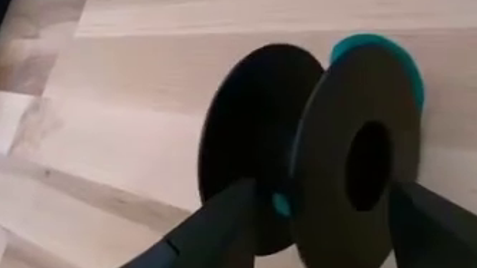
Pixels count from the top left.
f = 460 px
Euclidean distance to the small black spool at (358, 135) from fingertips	1in
